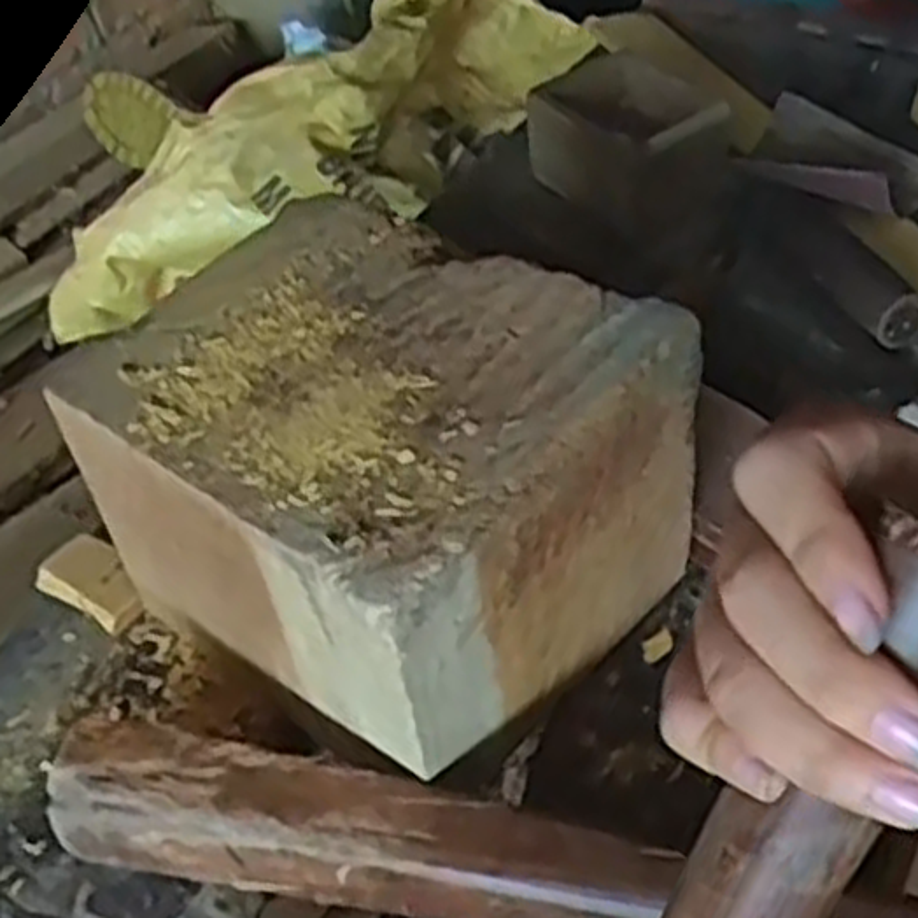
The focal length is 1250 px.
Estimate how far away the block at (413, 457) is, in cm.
49.7
